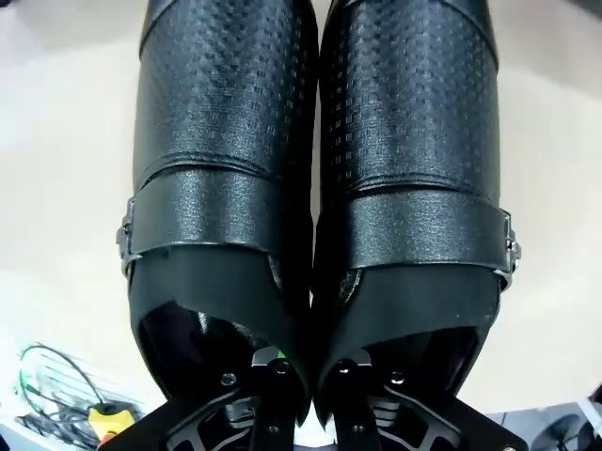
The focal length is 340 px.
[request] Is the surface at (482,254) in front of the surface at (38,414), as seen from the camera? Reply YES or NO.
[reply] YES.
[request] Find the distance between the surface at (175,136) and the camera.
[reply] 99 mm.
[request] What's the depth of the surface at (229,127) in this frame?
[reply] 97 mm.
